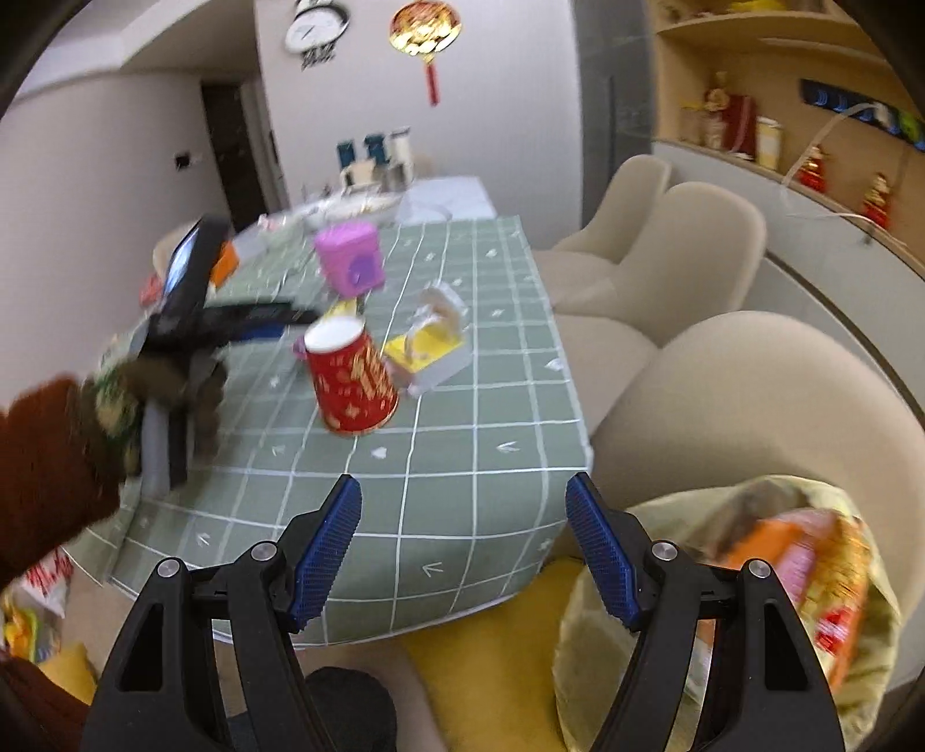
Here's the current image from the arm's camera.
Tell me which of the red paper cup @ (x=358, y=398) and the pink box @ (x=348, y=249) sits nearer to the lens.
red paper cup
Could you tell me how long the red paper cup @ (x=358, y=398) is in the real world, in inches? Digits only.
4.0
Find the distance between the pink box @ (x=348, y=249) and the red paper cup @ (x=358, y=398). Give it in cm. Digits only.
24.9
